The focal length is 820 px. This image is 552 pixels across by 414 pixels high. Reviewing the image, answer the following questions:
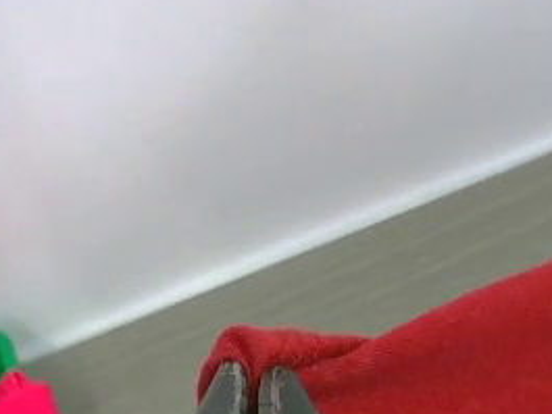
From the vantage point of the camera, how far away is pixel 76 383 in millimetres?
742

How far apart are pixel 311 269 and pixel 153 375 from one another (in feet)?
0.61

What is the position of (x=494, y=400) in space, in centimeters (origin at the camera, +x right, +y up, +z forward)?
(5.3, -4.7, 19.4)

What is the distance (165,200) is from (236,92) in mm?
118

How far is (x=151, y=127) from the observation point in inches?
25.91

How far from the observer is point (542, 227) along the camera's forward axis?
0.80m

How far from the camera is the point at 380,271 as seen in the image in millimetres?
791

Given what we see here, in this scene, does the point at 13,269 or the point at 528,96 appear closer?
the point at 13,269

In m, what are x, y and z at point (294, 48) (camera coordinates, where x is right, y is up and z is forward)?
(0.015, 0.124, 0.663)

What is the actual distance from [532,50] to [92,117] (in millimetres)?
410

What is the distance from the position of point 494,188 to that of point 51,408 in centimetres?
48.5

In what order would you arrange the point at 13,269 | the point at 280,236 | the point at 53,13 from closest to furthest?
the point at 53,13 → the point at 13,269 → the point at 280,236

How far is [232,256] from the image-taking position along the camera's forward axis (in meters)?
0.80

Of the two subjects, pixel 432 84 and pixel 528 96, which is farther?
pixel 528 96

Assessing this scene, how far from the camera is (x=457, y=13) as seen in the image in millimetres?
705

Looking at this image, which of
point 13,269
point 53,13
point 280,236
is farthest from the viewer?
point 280,236

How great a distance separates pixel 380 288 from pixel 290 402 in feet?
2.18

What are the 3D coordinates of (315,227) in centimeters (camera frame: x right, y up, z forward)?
(4.0, -2.2, 82.0)

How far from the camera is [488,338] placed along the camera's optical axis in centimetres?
19.3

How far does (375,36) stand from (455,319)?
0.53 m

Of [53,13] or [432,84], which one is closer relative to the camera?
[53,13]

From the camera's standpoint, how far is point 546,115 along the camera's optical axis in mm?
844

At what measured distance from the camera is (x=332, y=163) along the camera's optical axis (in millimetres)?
766
